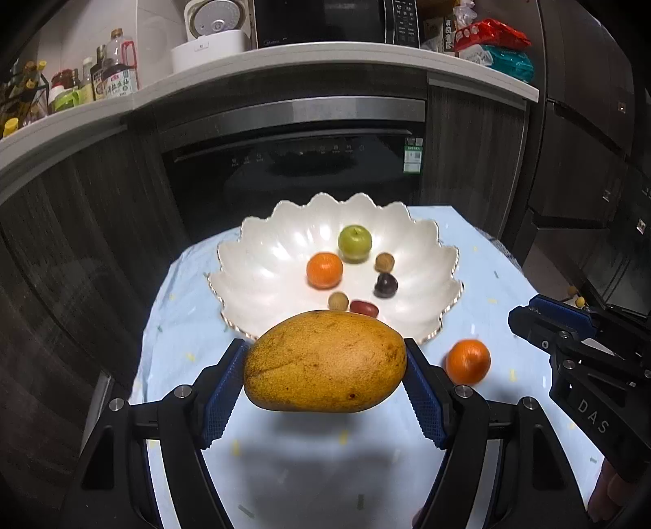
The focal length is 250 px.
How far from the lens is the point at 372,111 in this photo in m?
0.42

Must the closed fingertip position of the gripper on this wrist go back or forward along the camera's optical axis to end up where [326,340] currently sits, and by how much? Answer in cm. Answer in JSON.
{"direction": "back", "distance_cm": 3.3}

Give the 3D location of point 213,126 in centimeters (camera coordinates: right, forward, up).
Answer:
(-22.0, 40.6, 30.5)

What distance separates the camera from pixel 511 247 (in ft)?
2.04

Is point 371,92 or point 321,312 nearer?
point 321,312

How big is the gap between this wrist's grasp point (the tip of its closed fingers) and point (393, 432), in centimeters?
13.1

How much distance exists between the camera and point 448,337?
25.2 cm

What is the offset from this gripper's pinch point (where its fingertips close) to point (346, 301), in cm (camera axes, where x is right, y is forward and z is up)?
(2.6, 14.7, 0.7)

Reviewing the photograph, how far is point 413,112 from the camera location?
41.7 centimetres

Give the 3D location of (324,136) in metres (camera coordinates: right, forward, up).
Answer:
(0.004, 0.451, 0.285)

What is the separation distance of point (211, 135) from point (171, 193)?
0.17 meters

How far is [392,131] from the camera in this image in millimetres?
450

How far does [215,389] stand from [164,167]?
0.56 meters

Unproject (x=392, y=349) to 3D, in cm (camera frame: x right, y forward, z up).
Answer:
(2.8, 9.6, -2.9)

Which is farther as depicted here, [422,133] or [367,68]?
[422,133]

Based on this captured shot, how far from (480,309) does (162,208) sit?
2.180ft

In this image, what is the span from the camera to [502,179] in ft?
1.72

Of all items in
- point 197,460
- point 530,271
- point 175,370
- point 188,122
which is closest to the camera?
point 197,460

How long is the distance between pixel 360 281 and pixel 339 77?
39.0 centimetres

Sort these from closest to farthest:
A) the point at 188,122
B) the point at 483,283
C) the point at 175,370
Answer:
the point at 175,370, the point at 483,283, the point at 188,122

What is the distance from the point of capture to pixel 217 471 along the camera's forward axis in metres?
0.16

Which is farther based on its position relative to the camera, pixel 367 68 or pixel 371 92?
pixel 371 92

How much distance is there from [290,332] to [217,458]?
0.17 metres

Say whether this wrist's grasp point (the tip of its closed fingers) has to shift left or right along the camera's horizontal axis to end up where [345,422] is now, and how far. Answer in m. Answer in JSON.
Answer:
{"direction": "right", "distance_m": 0.020}

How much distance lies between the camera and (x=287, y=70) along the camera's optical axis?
348 millimetres

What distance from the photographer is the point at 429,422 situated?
0.237 ft

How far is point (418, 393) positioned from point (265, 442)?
16.5 centimetres
